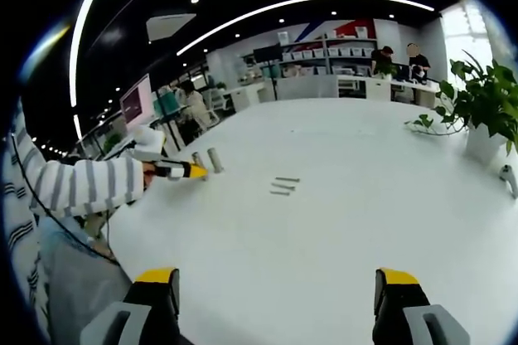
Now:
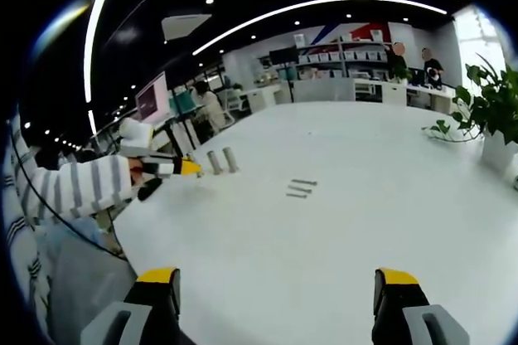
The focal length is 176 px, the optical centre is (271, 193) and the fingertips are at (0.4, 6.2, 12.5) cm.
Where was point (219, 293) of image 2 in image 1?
[213, 292]
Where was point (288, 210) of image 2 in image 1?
[274, 208]
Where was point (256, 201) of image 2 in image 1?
[242, 200]
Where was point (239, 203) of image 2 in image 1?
[225, 203]
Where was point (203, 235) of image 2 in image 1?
[193, 236]
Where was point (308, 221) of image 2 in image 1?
[294, 217]
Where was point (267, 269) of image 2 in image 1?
[257, 266]
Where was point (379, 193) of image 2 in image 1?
[363, 189]
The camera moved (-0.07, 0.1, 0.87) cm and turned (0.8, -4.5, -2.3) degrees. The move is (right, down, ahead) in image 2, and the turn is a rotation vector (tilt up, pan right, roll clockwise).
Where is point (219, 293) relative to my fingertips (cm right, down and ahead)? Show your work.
In image 1: (213, 292)
Lens distortion: too large to triangulate
Depth ≈ 19.4 cm
Right of the camera ≈ -6.8 cm
Down from the camera ≈ 12.8 cm
From the fingertips = (right, down, depth) - fingertips = (-6.8, 12.8, 19.4) - (0.4, 6.2, 12.5) = (-7.2, 6.6, 6.9) cm
If I closed now, would that point be between the fingertips? no
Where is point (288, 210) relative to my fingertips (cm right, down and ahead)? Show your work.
In image 1: (274, 208)
Lens distortion: small
Without the rotation = (274, 208) rotated by (-0.8, 4.5, 2.3) degrees = (287, 211)
Disparity in x = 287 - 288 = -1 px, too small to triangulate
Depth ≈ 28.9 cm
Right of the camera = (x - centre x) · depth / focal length = (288 - 271) · 28.9 / 176 = 2.8 cm
Down from the camera = (y - centre y) · depth / focal length = (210 - 193) · 28.9 / 176 = 2.8 cm
From the fingertips = (right, down, depth) - fingertips = (2.8, 2.8, 28.9) - (0.4, 6.2, 12.5) = (2.4, -3.4, 16.4) cm
If I closed now, would that point be between the fingertips? no
